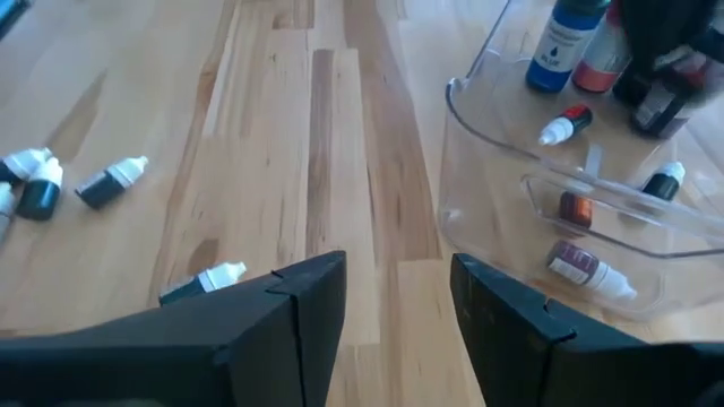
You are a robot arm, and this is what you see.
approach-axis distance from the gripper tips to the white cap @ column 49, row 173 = 15.2 centimeters.
